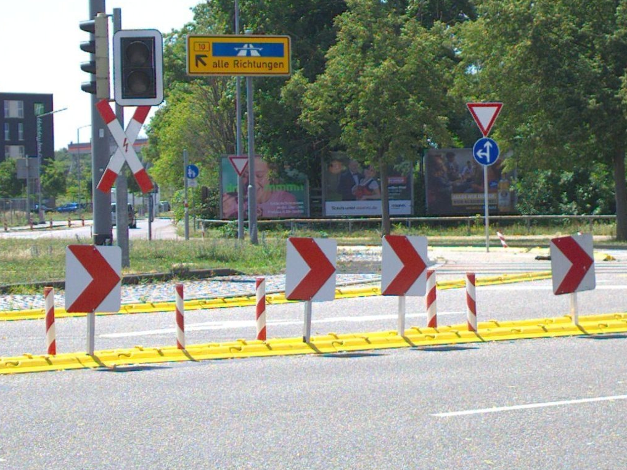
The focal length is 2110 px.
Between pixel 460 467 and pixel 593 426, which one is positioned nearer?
pixel 460 467

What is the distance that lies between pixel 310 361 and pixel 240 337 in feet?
5.71

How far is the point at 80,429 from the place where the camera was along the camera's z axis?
483 inches

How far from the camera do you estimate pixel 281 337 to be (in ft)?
61.1

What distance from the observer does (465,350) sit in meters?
18.2

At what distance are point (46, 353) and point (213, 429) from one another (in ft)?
16.4

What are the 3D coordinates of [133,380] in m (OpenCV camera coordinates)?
(-1.29, 1.03, 15.12)

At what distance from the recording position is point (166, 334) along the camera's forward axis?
1913 cm

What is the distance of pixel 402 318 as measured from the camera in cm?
2095

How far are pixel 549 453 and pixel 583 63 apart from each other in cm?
5098

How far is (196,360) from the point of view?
16.2m

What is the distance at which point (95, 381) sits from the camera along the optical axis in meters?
15.6

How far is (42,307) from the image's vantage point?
2158 cm

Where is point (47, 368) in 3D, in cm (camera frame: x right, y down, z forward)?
(-193, 96, 1539)

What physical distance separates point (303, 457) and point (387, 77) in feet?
192

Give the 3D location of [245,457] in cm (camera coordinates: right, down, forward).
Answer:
(-36, 116, 1112)

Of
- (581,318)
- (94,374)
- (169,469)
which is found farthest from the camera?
(581,318)

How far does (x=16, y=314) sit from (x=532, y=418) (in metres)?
8.72

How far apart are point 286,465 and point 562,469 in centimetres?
141

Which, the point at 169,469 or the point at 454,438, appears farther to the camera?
the point at 454,438

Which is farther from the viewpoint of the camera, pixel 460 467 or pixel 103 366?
pixel 103 366

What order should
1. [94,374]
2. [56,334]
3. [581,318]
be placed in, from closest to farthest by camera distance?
[94,374] < [56,334] < [581,318]

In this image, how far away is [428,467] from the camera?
10756 millimetres
